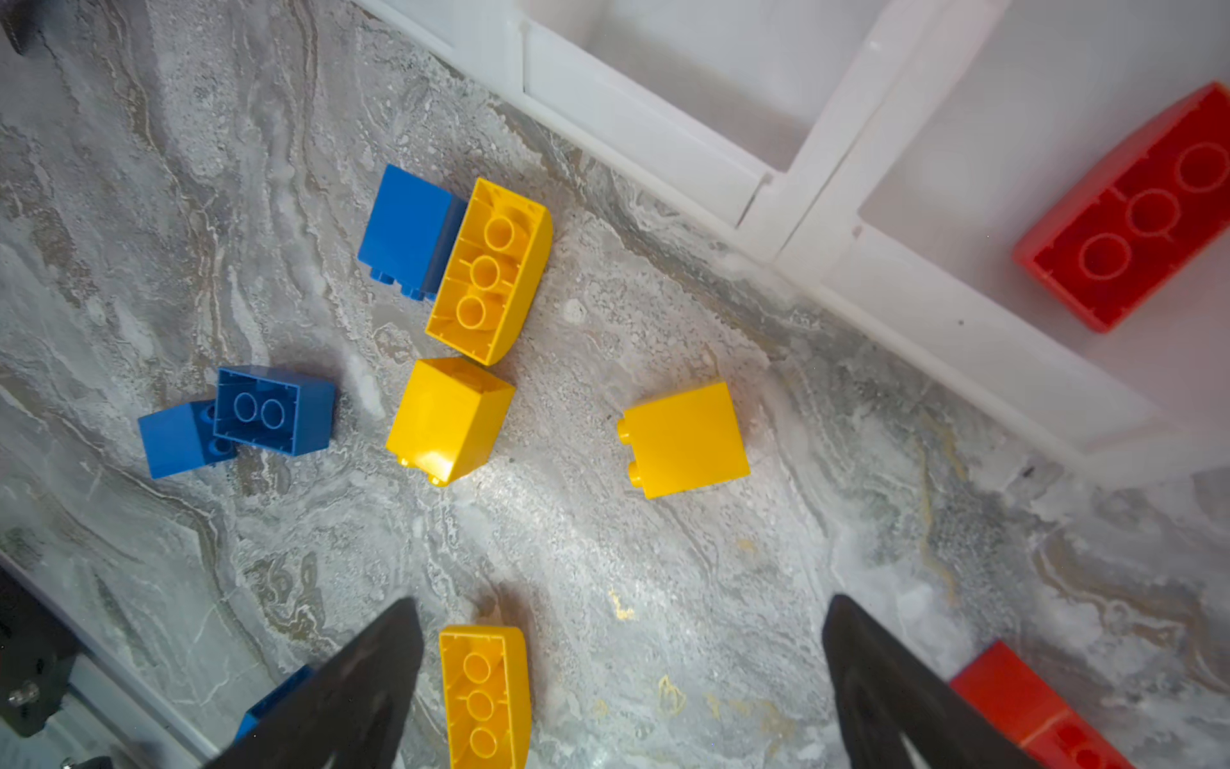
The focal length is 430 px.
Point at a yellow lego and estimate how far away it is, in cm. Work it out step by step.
Position in the image: (685, 439)
Endpoints: (634, 455), (739, 427)
Size in pixels = √((739 − 634)² + (455 − 427)²) = 109 px
Actual size ≈ 3.9 cm
Depth = focal length × actual size / size in pixels = 430 × 3.9 / 109 = 15.4 cm
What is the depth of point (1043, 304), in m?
0.154
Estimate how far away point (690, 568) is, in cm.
19.0
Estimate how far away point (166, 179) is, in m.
0.235
